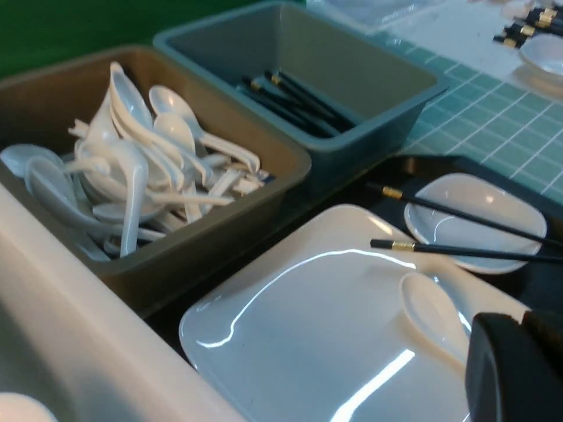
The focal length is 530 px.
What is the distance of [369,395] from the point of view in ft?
1.31

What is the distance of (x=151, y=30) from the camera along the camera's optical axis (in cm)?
66.1

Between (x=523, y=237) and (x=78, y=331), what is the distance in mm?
401

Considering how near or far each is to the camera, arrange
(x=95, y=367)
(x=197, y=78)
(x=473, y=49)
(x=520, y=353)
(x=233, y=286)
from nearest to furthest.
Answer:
(x=520, y=353), (x=95, y=367), (x=233, y=286), (x=197, y=78), (x=473, y=49)

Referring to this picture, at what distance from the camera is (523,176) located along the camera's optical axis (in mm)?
628

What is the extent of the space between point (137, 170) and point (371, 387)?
27.0 cm

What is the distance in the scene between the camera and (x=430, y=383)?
40.9 cm

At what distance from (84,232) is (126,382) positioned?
211 millimetres

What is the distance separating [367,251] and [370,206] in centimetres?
7.7

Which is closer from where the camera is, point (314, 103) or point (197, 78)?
point (197, 78)

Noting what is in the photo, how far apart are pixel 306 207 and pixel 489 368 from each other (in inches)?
18.00

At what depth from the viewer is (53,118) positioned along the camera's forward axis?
1.928ft

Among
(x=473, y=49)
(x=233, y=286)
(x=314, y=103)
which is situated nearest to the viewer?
(x=233, y=286)

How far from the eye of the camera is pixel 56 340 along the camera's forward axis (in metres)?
0.34

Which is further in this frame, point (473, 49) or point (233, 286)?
point (473, 49)

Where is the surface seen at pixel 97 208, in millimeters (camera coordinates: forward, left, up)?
(470, 160, 2)

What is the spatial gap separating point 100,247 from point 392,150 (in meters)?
0.35

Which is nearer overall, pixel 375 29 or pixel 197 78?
pixel 197 78

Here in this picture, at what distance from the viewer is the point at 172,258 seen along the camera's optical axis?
41.5cm

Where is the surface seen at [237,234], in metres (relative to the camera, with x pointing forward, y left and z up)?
(0.468, 0.038, -0.021)

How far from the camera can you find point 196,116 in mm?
585

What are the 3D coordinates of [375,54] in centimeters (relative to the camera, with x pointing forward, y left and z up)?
(66.7, -11.8, 19.8)

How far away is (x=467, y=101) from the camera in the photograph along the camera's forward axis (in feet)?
2.48
